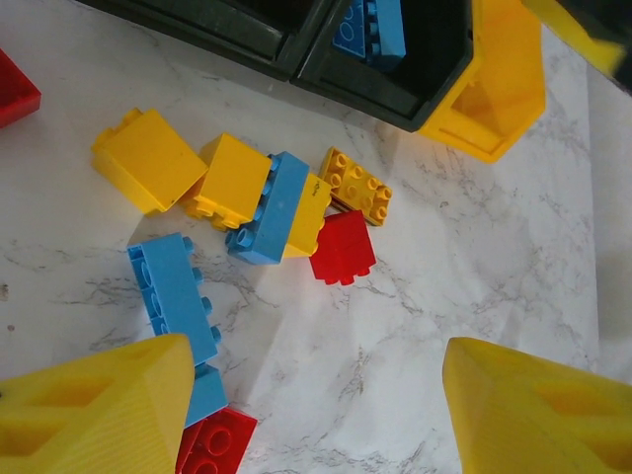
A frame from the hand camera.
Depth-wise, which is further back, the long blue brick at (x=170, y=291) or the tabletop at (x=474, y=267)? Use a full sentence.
Measured from the camera, the farther of the long blue brick at (x=170, y=291) and the tabletop at (x=474, y=267) is the tabletop.
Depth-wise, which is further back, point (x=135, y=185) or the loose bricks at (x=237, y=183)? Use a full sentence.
Measured from the camera, the farther of point (x=135, y=185) and the loose bricks at (x=237, y=183) is the loose bricks at (x=237, y=183).
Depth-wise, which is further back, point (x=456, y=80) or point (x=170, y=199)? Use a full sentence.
Measured from the camera, the farther of point (x=456, y=80) and point (x=170, y=199) is point (x=456, y=80).
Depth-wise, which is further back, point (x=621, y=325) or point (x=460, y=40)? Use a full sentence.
Measured from the camera, the farther of point (x=621, y=325) and point (x=460, y=40) is point (x=621, y=325).
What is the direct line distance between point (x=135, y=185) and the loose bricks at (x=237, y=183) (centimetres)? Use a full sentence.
The estimated distance from the loose bricks at (x=237, y=183) to point (x=135, y=185) is 5.0 centimetres.
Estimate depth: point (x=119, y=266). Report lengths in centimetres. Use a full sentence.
In camera coordinates, point (x=119, y=266) has a depth of 19.5 centimetres.
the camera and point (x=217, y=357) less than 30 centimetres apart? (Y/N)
Y
